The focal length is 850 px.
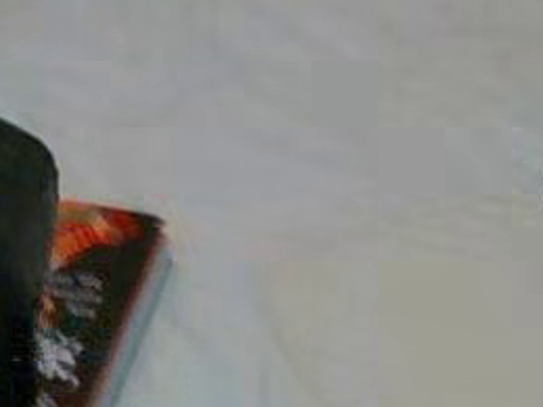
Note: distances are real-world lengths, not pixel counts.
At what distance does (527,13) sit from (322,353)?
288mm

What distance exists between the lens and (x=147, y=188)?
1.289ft

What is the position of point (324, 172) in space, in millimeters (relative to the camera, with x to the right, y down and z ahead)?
(24, -15, 402)

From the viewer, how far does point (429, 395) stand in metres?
0.313

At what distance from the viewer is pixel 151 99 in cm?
44.6

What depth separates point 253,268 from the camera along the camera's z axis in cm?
35.7

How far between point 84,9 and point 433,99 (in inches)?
8.83

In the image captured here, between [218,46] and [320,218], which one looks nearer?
[320,218]

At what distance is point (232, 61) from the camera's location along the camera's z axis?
474mm

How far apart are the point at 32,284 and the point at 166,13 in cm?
44.5

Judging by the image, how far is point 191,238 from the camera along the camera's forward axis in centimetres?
36.9

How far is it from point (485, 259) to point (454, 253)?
0.013 m

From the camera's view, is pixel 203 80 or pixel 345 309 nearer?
pixel 345 309

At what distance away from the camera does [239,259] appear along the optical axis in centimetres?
36.0

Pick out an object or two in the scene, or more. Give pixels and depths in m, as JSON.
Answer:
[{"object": "book", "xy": [101, 272], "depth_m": 0.327}]

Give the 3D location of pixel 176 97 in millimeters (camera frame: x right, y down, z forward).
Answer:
(-51, -56, 448)

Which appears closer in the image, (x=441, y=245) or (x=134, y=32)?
(x=441, y=245)

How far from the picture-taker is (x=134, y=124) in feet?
1.411
